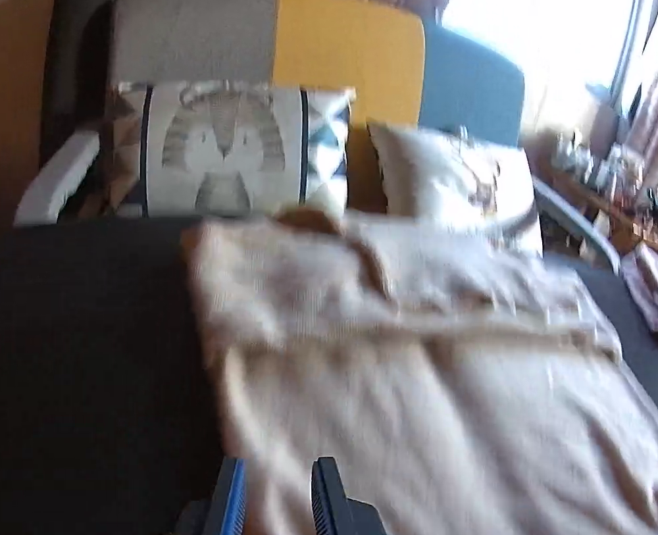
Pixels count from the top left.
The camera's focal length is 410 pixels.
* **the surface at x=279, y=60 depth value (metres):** 0.859
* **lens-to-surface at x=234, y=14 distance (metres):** 0.798
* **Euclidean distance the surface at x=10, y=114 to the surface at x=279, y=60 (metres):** 0.818
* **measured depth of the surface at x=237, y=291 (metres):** 0.309
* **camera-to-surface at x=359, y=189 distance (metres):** 0.966
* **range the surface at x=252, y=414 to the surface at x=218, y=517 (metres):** 0.150
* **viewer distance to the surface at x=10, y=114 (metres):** 0.885
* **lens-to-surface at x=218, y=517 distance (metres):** 0.083
